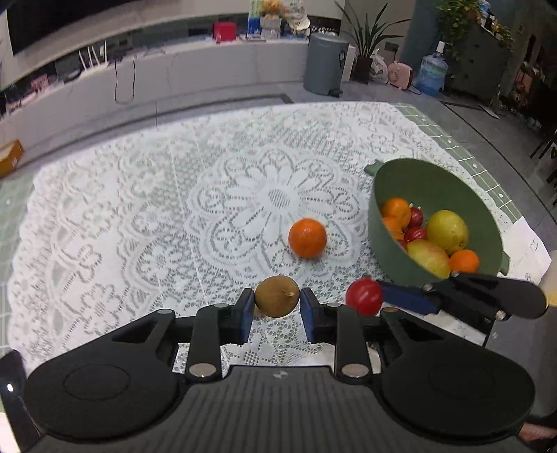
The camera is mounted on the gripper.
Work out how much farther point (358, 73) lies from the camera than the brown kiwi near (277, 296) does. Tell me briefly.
Estimated 1594 mm.

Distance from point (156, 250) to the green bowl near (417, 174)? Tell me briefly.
Around 364 mm.

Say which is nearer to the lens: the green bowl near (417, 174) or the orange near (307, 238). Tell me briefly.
Closer: the orange

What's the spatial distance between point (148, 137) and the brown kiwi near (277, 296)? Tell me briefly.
Approximately 438 mm.

